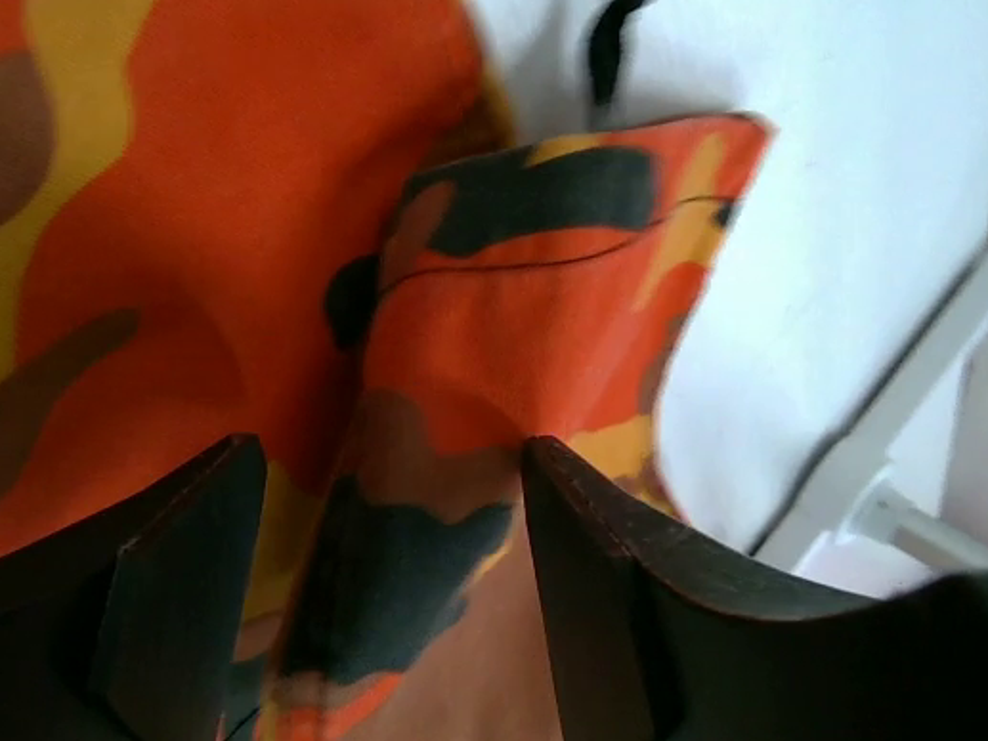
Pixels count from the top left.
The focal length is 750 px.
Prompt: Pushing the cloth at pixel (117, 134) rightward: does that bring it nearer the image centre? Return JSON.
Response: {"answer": "yes"}

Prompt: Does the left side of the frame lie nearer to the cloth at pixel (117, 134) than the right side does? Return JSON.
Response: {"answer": "yes"}

